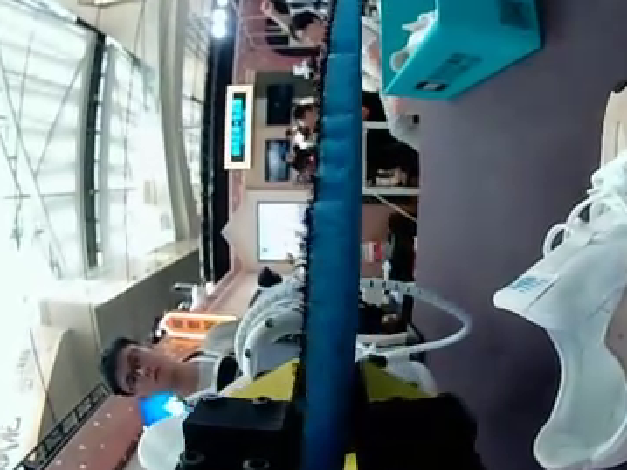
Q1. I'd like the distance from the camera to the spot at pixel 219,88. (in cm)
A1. Around 695.9cm.

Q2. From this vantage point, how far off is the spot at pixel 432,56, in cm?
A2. 43.9cm.

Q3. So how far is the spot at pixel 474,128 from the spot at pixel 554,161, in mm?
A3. Approximately 246mm.

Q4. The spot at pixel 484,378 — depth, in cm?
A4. 52.3cm or so.

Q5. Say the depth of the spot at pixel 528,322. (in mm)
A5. 408mm from the camera.

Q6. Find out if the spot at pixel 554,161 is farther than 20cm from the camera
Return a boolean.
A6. true

